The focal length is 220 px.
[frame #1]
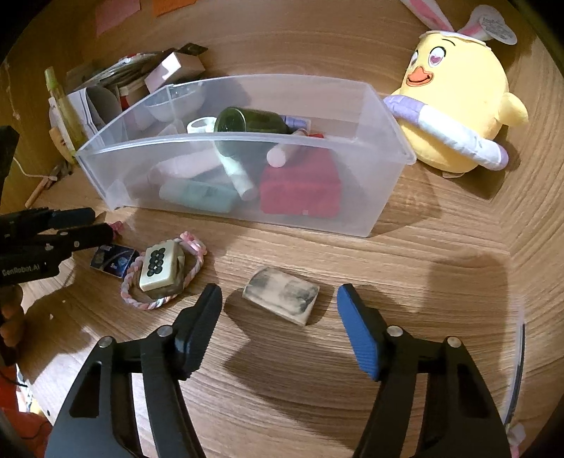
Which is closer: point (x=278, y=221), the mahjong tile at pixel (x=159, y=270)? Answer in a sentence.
Between point (x=278, y=221) and the mahjong tile at pixel (x=159, y=270), the one closer to the camera is the mahjong tile at pixel (x=159, y=270).
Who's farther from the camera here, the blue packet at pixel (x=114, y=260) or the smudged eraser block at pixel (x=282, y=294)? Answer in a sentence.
Ranking the blue packet at pixel (x=114, y=260) and the smudged eraser block at pixel (x=282, y=294) by depth, the farther comes out as the blue packet.
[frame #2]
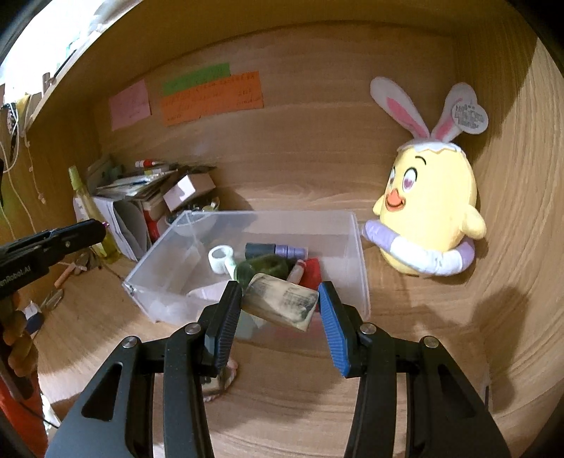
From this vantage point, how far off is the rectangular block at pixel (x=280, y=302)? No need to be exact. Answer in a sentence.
The distance from the camera to the rectangular block at pixel (x=280, y=302) is 11 cm.
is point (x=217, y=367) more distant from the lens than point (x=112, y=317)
no
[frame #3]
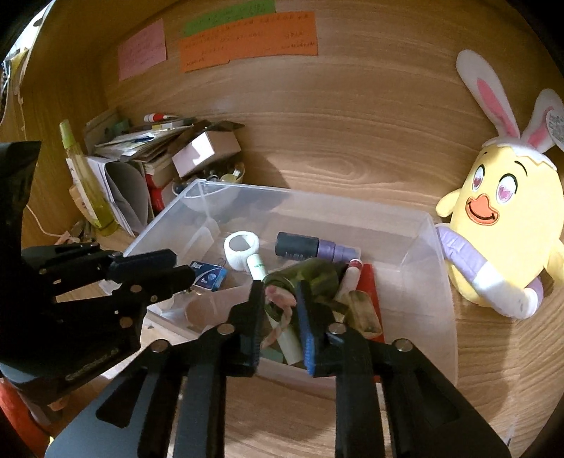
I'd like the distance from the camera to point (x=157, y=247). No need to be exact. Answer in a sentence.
From the viewpoint of this photo, point (x=157, y=247) is 19 cm away.
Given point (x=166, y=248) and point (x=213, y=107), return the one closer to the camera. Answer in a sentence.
Between point (x=213, y=107) and point (x=166, y=248), the nearer to the camera turns out to be point (x=166, y=248).
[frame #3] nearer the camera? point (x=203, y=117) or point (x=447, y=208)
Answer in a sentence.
Of point (x=203, y=117) and point (x=447, y=208), nearest the camera position is point (x=447, y=208).
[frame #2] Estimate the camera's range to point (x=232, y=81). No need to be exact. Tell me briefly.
The picture puts point (x=232, y=81) at a depth of 29 cm.
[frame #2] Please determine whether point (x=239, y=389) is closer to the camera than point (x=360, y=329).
no
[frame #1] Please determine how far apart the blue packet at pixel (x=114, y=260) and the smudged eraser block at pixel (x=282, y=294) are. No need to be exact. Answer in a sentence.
Measured point to point, the blue packet at pixel (x=114, y=260) and the smudged eraser block at pixel (x=282, y=294) are 14 cm apart.
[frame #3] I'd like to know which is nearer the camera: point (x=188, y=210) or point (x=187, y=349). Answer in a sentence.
Of point (x=188, y=210) and point (x=187, y=349), the one in front from the camera's view is point (x=187, y=349).
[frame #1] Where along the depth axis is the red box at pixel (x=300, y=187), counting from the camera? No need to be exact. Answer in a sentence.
The depth of the red box at pixel (x=300, y=187) is 12 cm.
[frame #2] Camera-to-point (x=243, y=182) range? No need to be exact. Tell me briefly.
The z-distance from the camera to point (x=243, y=182) is 39 cm.
